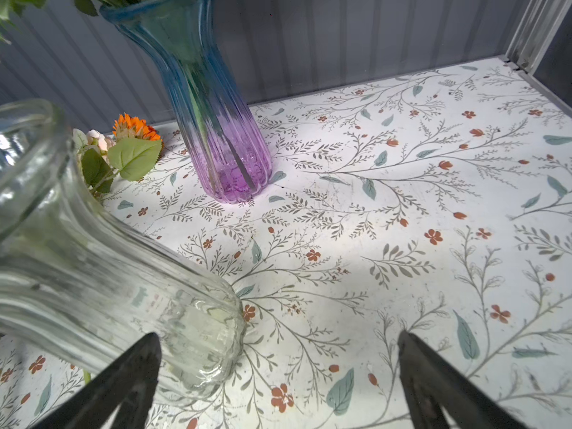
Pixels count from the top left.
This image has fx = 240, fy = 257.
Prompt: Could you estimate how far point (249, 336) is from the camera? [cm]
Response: 23.8

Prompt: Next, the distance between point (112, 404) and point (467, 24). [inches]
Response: 24.4

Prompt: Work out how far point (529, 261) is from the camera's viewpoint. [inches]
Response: 8.9

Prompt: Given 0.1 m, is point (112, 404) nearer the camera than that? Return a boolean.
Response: True

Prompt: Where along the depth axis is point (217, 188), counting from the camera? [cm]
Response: 32.0

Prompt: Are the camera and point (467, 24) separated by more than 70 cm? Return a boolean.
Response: False

